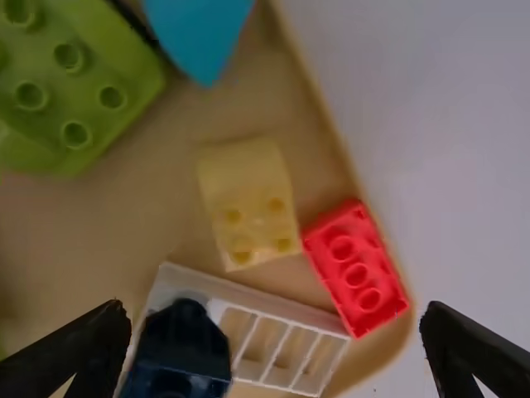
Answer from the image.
Horizontally in the image, the green brick located at (70, 92) is, relative to the pale yellow block located at (249, 204), to the left.
toward the red brick located at (356, 268), the camera-relative depth direction for the green brick located at (70, 92): farther
Relative to the red brick located at (356, 268), the pale yellow block located at (249, 204) is, in the camera's directions, 5.0 cm to the left, 3.1 cm up and 2.6 cm back.
Vertical direction in the photo, the green brick located at (70, 92) to the red brick located at (356, 268): down.
